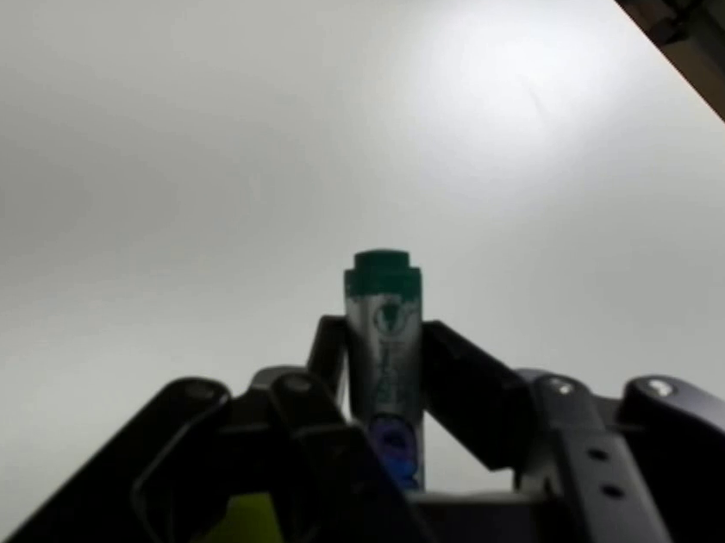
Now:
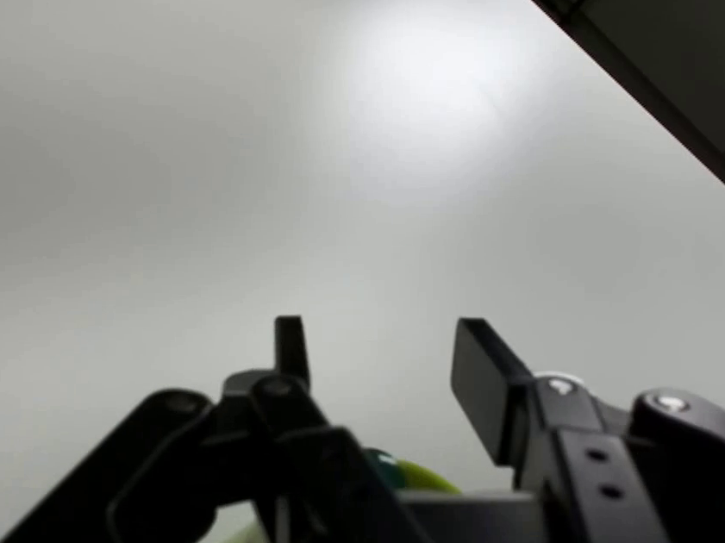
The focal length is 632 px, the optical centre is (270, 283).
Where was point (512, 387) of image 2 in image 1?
on the gripper
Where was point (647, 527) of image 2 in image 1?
on the gripper
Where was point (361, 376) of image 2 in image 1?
hidden
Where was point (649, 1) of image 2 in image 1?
out of view
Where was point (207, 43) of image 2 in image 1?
[236, 34]
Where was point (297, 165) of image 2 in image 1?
[310, 165]
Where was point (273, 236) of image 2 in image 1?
[270, 237]
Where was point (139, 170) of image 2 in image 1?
[141, 160]
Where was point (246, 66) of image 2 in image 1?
[275, 60]
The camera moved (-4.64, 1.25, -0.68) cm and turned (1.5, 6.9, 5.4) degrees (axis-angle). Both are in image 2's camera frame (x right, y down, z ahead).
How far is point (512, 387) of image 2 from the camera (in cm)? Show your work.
In image 1: it moves with the camera, so can't triangulate
Depth ~ 13.2 cm
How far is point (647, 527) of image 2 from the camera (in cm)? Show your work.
In image 1: it moves with the camera, so can't triangulate
Depth ~ 7.9 cm
